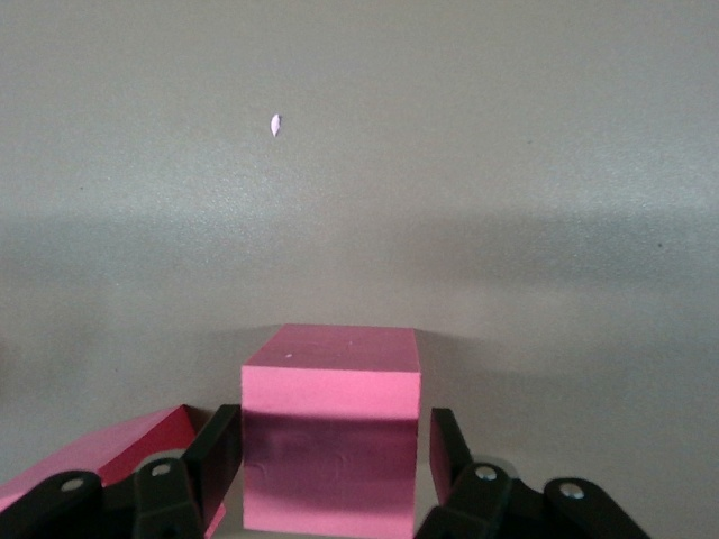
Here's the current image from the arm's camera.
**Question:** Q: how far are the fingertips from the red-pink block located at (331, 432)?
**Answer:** around 2.1 centimeters

